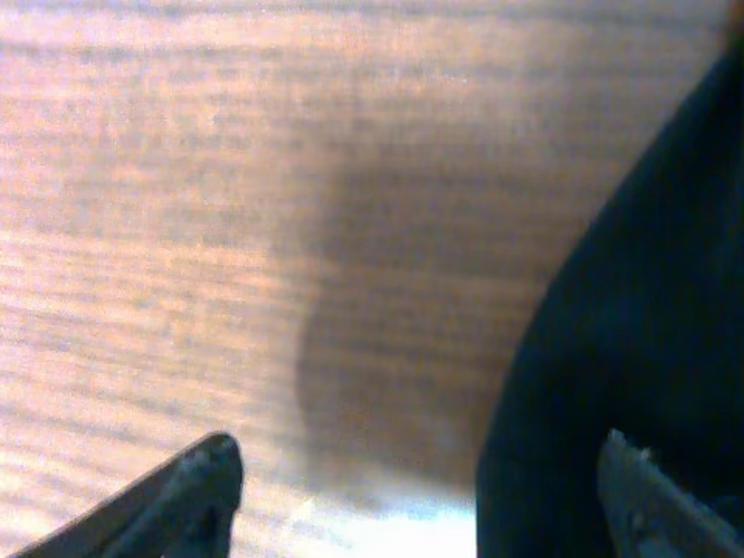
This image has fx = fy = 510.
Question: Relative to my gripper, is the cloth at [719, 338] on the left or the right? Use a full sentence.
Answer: The side of the gripper that the cloth at [719, 338] is on is the right.

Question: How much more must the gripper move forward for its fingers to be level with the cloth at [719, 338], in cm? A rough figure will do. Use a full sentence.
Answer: The gripper's remaining advance to be level with the cloth at [719, 338] is 1 cm.

